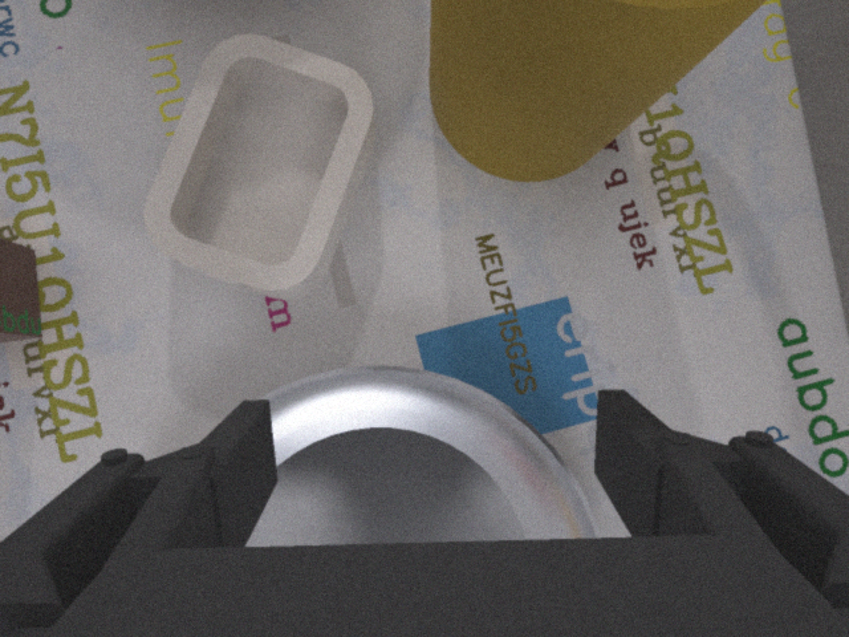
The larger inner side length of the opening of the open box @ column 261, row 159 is 0.060 m.
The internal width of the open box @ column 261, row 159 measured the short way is 0.039 m.
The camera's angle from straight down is 7 degrees.
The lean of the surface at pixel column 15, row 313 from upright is 0 degrees.
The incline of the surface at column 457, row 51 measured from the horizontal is 87 degrees.
